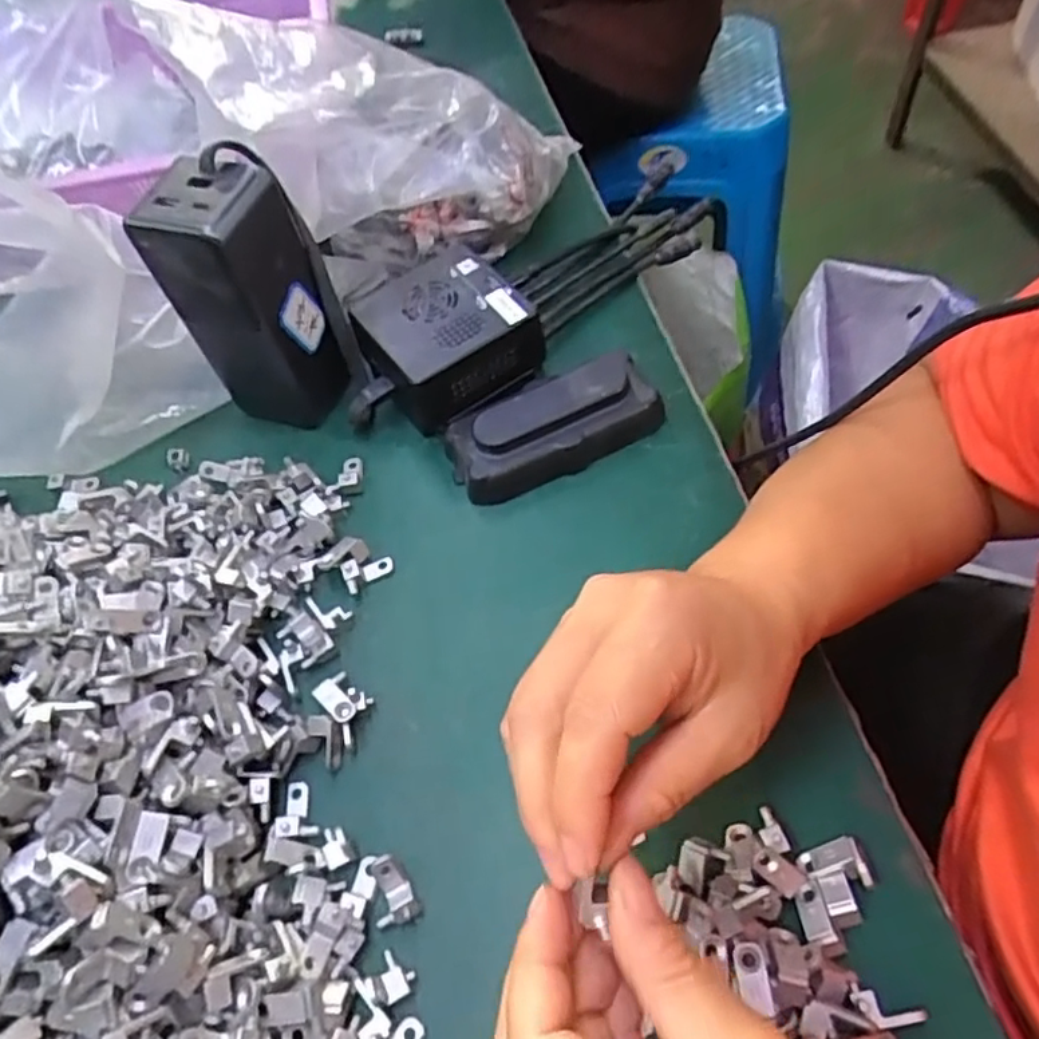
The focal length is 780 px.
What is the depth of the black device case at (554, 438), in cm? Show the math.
Endpoints: (455, 480), (650, 384)
Physical span ≈ 11.2 cm
Span in pixels = √((650 − 455)² + (480 − 384)²) = 217 px
Distance = focal length × physical span ÷ span in pixels = 780 × 11.2 ÷ 217 = 40.3 cm
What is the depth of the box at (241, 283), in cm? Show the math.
Endpoints: (172, 163), (331, 411)
Physical span ≈ 14.7 cm
Span in pixels = √((331 − 172)² + (411 − 163)²) = 295 px
Distance = focal length × physical span ÷ span in pixels = 780 × 14.7 ÷ 295 = 38.9 cm
